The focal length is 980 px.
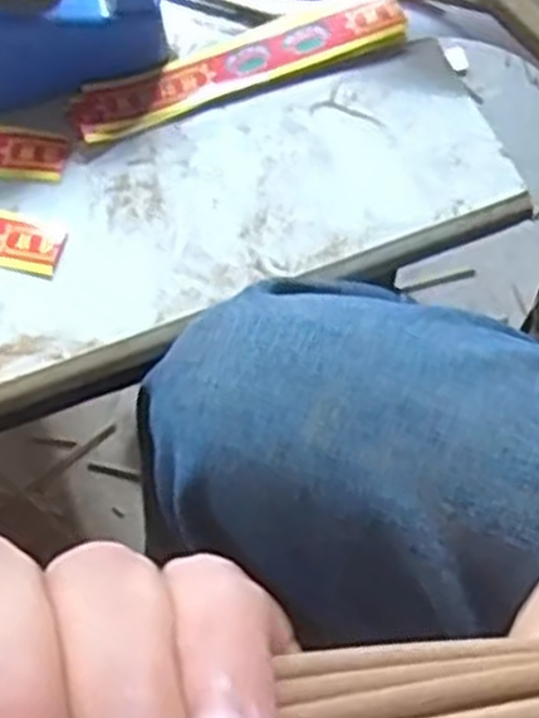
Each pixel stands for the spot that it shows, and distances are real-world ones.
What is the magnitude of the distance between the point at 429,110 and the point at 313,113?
0.050m

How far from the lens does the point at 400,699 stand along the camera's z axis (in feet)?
0.441

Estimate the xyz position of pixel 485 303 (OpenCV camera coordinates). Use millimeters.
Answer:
(191, -49, 884)

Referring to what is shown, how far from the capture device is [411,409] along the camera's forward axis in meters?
0.324

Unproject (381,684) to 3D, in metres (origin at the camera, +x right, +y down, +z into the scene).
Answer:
(0.015, 0.045, 0.136)

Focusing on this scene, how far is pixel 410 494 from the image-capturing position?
1.042ft

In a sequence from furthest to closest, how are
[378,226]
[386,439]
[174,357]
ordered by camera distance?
[378,226], [174,357], [386,439]

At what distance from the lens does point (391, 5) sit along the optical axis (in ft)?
1.459

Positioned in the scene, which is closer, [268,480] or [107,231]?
[268,480]

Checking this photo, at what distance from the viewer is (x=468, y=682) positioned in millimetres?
140

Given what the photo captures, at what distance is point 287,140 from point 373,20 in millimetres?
69

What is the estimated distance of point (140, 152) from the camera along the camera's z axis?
0.424 metres

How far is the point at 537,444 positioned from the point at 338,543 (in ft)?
0.237

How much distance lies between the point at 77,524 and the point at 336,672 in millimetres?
698

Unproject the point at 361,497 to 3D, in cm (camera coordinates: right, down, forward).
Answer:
(2.9, 4.5, 31.8)

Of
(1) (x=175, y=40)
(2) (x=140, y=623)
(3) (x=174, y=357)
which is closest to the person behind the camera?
(2) (x=140, y=623)

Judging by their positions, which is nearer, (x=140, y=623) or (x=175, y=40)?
(x=140, y=623)

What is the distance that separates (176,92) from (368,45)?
0.087 meters

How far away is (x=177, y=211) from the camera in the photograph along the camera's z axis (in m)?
0.412

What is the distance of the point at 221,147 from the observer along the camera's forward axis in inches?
16.75

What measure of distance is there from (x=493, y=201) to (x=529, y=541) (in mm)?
153

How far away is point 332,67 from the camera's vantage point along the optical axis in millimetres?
437

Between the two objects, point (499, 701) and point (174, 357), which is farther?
point (174, 357)
